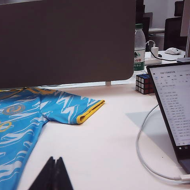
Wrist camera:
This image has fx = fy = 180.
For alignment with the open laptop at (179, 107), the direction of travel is right.
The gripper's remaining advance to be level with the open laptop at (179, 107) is 24.2 centimeters.
